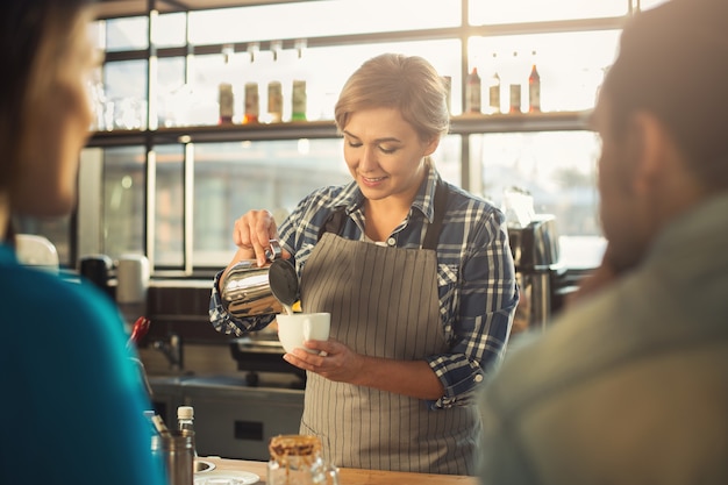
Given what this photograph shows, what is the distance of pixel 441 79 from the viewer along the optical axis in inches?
90.6

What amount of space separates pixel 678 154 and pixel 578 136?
358cm

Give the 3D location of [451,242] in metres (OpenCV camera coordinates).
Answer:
(0.21, 0.00, 2.22)

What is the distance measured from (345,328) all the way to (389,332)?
0.11 m

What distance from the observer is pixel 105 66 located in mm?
5035

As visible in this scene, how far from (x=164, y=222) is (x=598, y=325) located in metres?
4.33

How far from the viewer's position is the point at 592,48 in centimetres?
415

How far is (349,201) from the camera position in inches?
92.4

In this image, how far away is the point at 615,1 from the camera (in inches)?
163

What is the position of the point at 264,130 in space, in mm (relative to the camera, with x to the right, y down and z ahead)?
(-457, -513, 4188)

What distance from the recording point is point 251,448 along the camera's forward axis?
3.68m

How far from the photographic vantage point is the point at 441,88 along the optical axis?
2.27 meters

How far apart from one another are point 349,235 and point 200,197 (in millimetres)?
2611

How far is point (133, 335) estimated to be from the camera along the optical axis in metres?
1.87

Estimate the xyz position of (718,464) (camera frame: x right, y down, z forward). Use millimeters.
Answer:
(245, 154, 630)

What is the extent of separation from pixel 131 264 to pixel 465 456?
2.65 meters

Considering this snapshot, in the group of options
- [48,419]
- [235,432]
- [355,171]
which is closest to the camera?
[48,419]

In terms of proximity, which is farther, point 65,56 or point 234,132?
point 234,132

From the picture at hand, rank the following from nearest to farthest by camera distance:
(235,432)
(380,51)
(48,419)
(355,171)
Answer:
1. (48,419)
2. (355,171)
3. (235,432)
4. (380,51)

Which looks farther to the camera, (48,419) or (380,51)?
(380,51)

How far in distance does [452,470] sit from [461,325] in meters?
0.34

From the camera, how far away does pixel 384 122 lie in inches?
85.5
